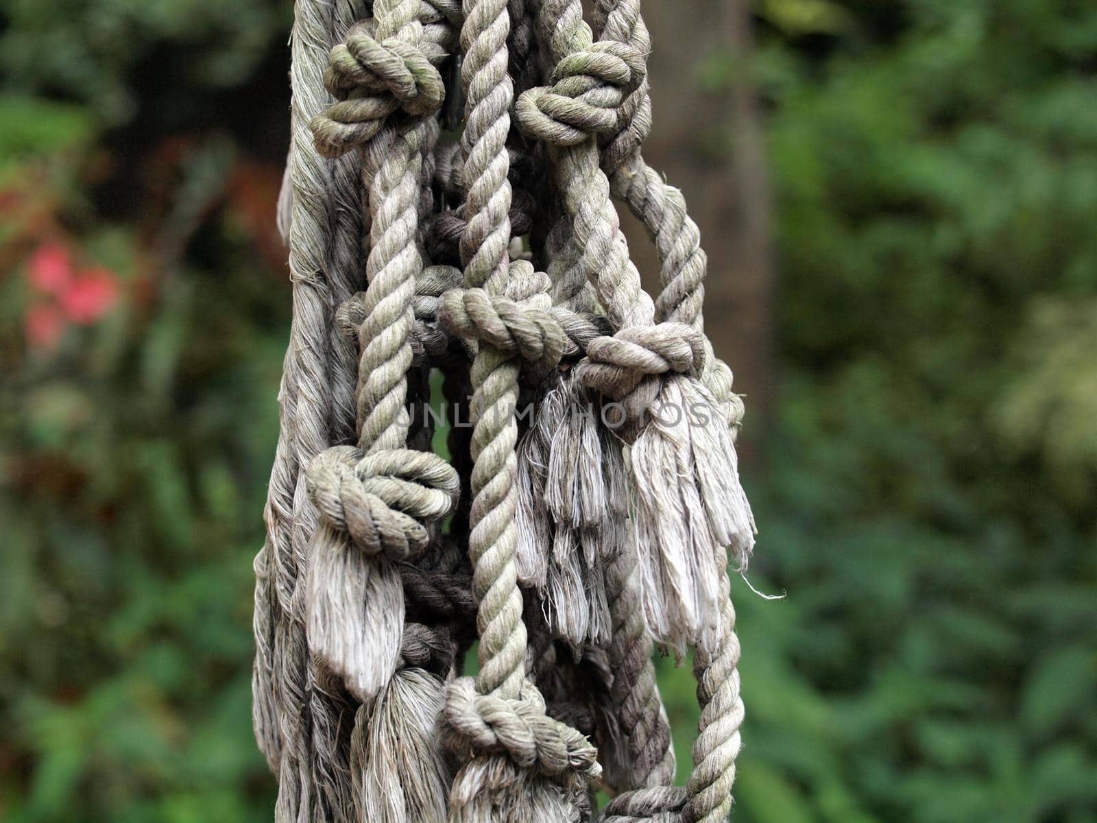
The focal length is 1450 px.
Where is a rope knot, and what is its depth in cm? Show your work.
Location: (515, 731)
Opposite edges: (445, 704), (600, 766)
Span in pixels = √((600 − 445)² + (766 − 704)²) = 167 px
True span ≈ 6.2 cm
Distance from the camera = focal length × true span / span in pixels = 1450 × 6.2 / 167 = 53.8 cm
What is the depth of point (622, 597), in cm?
60.4
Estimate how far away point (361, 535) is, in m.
0.540
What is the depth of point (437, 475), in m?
0.561
